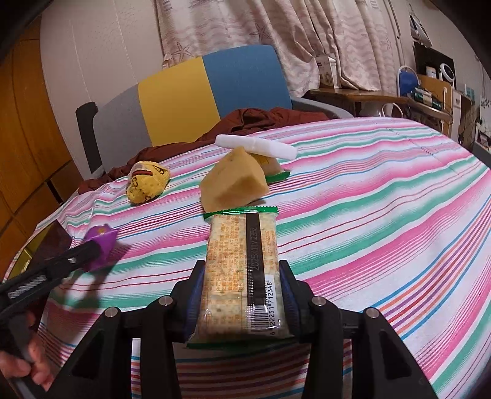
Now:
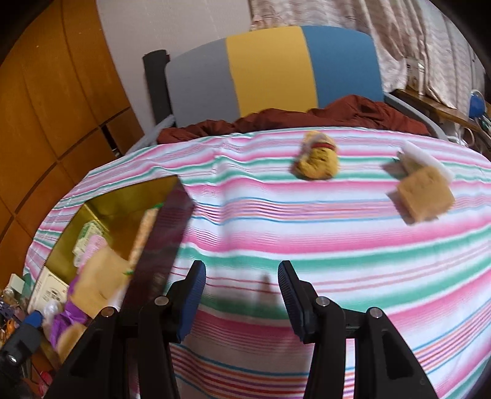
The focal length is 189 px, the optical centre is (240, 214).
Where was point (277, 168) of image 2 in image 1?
[125, 201]
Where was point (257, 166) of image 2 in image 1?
[115, 203]
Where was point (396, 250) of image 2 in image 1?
[174, 252]
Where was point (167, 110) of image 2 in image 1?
[98, 160]
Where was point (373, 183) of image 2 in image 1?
[191, 190]
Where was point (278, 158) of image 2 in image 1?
hidden
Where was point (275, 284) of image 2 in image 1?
[83, 285]
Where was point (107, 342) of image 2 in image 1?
on the gripper
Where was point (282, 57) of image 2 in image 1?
[184, 91]
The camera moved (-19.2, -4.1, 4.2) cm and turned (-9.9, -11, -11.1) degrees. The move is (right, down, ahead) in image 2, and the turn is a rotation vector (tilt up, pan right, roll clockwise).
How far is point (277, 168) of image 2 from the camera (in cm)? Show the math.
In image 1: (125, 201)
Lens distortion: too large to triangulate
Estimated depth ≈ 27.3 cm
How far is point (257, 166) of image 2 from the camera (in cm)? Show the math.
In image 1: (115, 203)
Lens distortion: too large to triangulate
Estimated depth ≈ 28.8 cm
